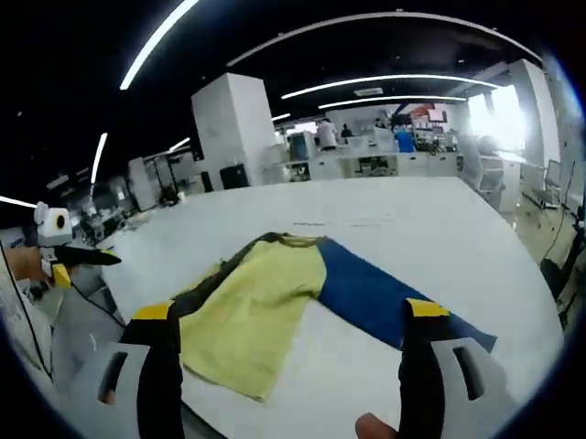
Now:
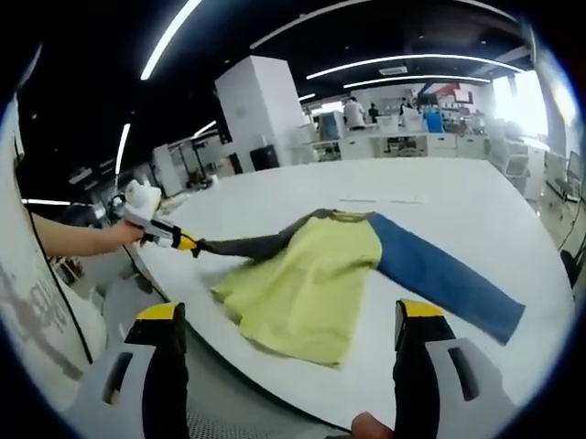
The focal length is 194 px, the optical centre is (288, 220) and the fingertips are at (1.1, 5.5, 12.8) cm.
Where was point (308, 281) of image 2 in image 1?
[243, 310]
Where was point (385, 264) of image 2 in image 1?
[328, 294]
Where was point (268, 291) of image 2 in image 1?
[205, 318]
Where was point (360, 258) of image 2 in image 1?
[300, 287]
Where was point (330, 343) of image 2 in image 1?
[256, 376]
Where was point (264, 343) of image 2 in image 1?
[195, 370]
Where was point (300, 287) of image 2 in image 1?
[234, 316]
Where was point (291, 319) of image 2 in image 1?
[222, 349]
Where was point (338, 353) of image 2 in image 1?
[264, 386]
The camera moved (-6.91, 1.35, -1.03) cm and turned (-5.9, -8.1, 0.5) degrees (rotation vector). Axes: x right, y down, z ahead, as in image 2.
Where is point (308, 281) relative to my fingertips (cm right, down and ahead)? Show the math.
Match in image 1: (243, 310)
Lens distortion: too large to triangulate
Depth ≈ 32.9 cm
Right of the camera ≈ 3.4 cm
Down from the camera ≈ 10.8 cm
Offset = (right, down, depth) - fingertips = (3.4, 10.8, 32.9) - (1.1, 5.5, 12.8) = (2.3, 5.3, 20.1) cm
Is that point where the fingertips would close? no
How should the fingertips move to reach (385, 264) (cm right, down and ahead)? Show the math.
Match in image 1: (328, 294)
Lens distortion: too large to triangulate
Depth ≈ 32.1 cm
Right of the camera ≈ 18.0 cm
Down from the camera ≈ 8.3 cm
Offset = (right, down, depth) - fingertips = (18.0, 8.3, 32.1) - (1.1, 5.5, 12.8) = (16.9, 2.8, 19.3) cm
Is that point where the fingertips would close? no
